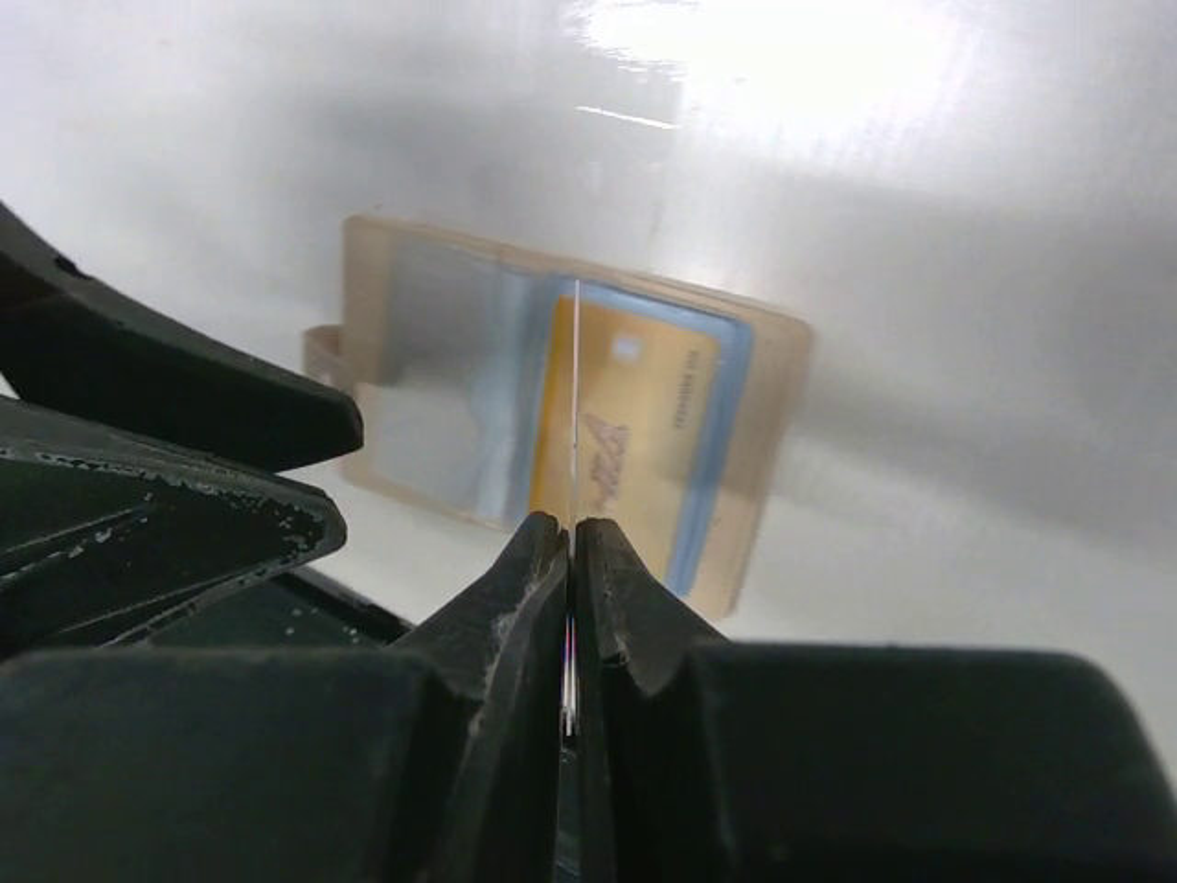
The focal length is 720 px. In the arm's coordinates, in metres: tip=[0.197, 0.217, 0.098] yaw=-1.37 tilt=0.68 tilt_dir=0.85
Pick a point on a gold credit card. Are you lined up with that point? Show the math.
Gold credit card: pixel (648, 368)
Going straight down, the gripper lands at: (698, 412)
Gap right in the picture ~ -0.016 m
Gap up in the picture ~ 0.012 m
Picture right, in the arm's axes = (cos(yaw), sin(yaw)) = (cos(-1.37), sin(-1.37)) = (0.199, -0.980)
Picture up, in the arm's axes = (-sin(yaw), cos(yaw)) = (0.980, 0.199)
Move = gap right * picture right + gap up * picture up = -0.016 * (0.199, -0.980) + 0.012 * (0.980, 0.199) = (0.009, 0.018) m
Goal = tip + move = (0.197, 0.217) + (0.009, 0.018) = (0.206, 0.235) m
Length of the move = sqrt(0.009**2 + 0.018**2) = 0.02012 m
Lined up (within 0.02 m)? 0.02012 >= 0.02, so no
